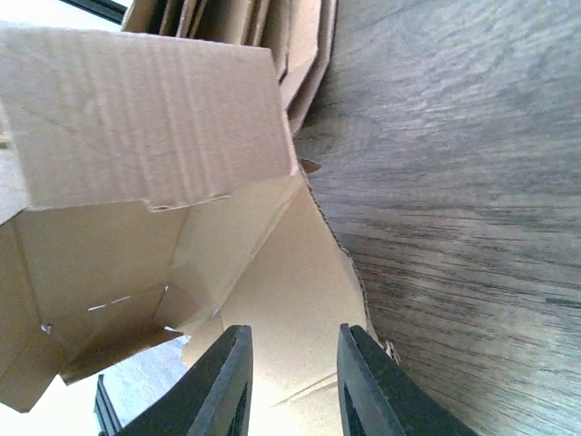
How far off is the spot at (148, 72) from the spot at (127, 388) in cm? Format: JSON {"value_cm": 56.2}
How far does the camera sit from the spot at (448, 262) in cm? Format: JSON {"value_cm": 15.3}
Compute the depth of the spot at (253, 183) in camera coordinates. (in cm) Format: JSON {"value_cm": 12.5}
Could you check which is nearer to the camera, the spot at (127, 388) or the spot at (185, 54)? Format: JSON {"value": "spot at (185, 54)"}
Can you tell how far the spot at (148, 72) is from the camera in cm? Format: JSON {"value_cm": 10.4}
Checking: how far is the spot at (310, 341) from my camera right now in cm? Format: JSON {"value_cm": 20.4}
For this image, determine the depth of the spot at (398, 24). (in cm) Format: JSON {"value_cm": 19.2}
What distance separates the spot at (448, 262) from the spot at (398, 24) in cm? Format: JSON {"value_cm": 13.1}
